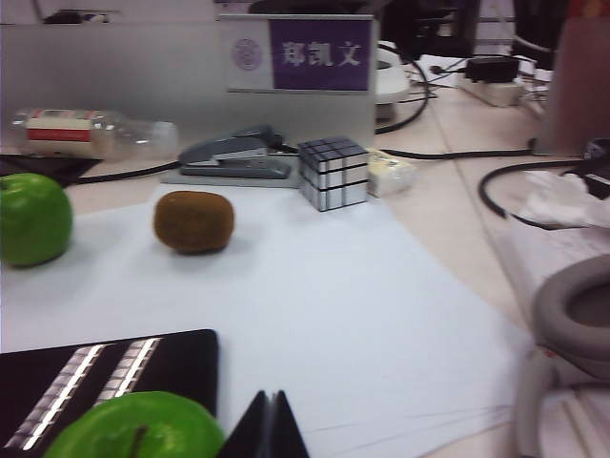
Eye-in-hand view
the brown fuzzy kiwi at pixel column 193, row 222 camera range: 36.7 cm
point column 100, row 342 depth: 30.4 cm
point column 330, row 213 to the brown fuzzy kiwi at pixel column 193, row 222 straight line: 14.7 cm
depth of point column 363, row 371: 27.5 cm
